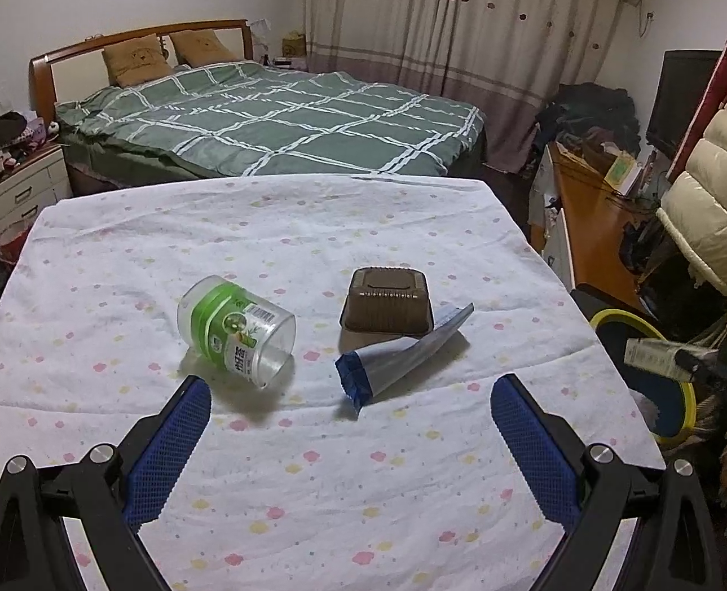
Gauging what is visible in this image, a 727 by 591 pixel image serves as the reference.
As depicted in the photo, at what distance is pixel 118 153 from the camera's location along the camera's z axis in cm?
102.2

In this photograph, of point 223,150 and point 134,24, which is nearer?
point 223,150

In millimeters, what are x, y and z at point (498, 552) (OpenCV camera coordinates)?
(83, 155, 155)

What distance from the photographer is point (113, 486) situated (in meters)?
0.054

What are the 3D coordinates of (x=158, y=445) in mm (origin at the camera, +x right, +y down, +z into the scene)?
(-52, 39, 72)

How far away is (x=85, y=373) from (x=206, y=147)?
3.249 ft

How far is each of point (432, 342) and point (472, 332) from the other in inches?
2.52

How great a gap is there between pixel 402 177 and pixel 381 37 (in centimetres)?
291.9

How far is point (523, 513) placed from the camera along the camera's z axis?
0.174 m

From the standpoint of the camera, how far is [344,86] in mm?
1853

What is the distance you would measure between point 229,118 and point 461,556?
1491 millimetres

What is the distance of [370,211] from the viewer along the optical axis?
1.305ft

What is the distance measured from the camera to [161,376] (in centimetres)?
21.1

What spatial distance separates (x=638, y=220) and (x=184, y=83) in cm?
248.2

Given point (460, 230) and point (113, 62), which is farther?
point (113, 62)

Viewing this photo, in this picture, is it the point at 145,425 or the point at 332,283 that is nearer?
the point at 145,425

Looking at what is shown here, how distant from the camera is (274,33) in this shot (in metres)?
2.538

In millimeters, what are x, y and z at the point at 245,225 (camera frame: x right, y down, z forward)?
(-126, -75, 351)

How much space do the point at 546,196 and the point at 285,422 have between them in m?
1.743

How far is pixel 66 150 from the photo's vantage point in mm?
1175

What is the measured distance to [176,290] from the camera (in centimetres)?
27.0

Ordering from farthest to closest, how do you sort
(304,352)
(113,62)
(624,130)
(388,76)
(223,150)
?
(388,76), (624,130), (113,62), (223,150), (304,352)

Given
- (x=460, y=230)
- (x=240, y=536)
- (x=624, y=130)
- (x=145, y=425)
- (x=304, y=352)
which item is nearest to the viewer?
(x=145, y=425)
